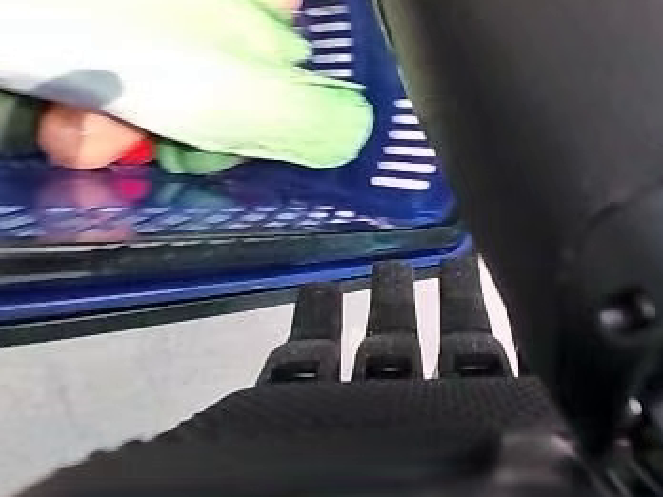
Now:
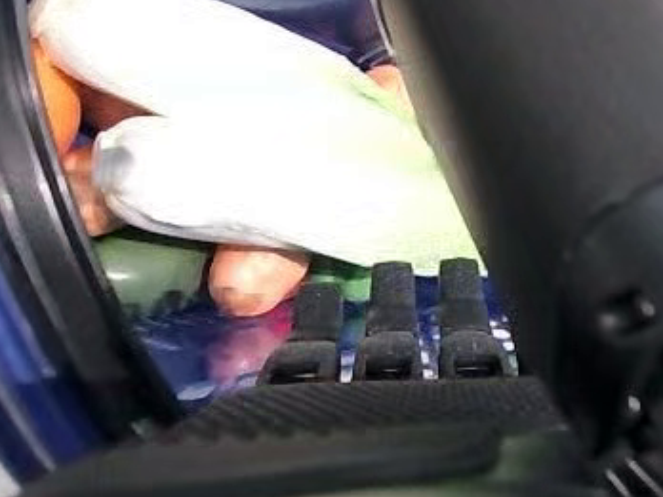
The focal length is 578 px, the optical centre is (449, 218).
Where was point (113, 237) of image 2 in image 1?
out of view
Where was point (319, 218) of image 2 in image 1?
[128, 85]
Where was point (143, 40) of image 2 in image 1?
out of view
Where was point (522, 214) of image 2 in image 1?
on the gripper
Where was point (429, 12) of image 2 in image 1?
on the gripper
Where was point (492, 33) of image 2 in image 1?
on the gripper
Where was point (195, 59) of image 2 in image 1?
out of view
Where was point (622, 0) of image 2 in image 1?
on the gripper
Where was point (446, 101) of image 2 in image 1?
on the gripper
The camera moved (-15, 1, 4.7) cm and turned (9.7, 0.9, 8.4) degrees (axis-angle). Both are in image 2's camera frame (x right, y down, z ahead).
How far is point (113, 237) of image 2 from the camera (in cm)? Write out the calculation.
Match in image 1: out of view, so can't triangulate
Depth ~ 34.6 cm
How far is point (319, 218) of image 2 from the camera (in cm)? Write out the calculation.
Match in image 1: (128, 85)
Lens distortion: small
Corrected for the turn = (128, 85) rotated by (-9.7, -0.9, -8.4) degrees = (113, 232)
Shift in x = 113 - 319 = -206 px
Pixels from centre = 113 - 449 = -336 px
Depth = (focal length * move right - pixels from centre * move ahead) / shift = (578 * (-15) - (-336) * 4.7) / (-206) = (-8670 - (-1579.2)) / (-206) = -7090.8 / (-206) = 34.4 cm
